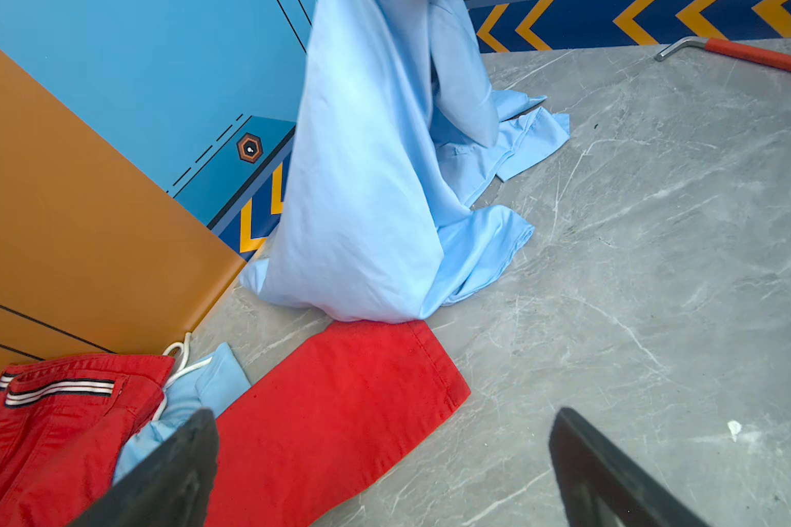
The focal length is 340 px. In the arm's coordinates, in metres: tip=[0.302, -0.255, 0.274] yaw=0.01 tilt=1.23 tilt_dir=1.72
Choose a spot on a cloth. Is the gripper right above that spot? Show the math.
Cloth: pixel (362, 392)
Spot straight below the gripper: (510, 516)
Offset right in the picture ~ -0.129 m
Offset up in the picture ~ 0.103 m
Picture right, in the arm's axes = (cos(yaw), sin(yaw)) = (cos(0.01), sin(0.01)) = (1.000, 0.010)
Picture up, in the arm's axes = (-sin(yaw), cos(yaw)) = (-0.010, 1.000)
Move = offset right * picture right + offset up * picture up = -0.129 * (1.000, 0.010) + 0.103 * (-0.010, 1.000) = (-0.130, 0.102) m
Goal = tip + move = (0.302, -0.255) + (-0.130, 0.102) = (0.172, -0.153) m
Length of the move = sqrt((-0.130)**2 + 0.102**2) = 0.165 m
Lined up (within 0.02 m)? 0.165 >= 0.02, so no
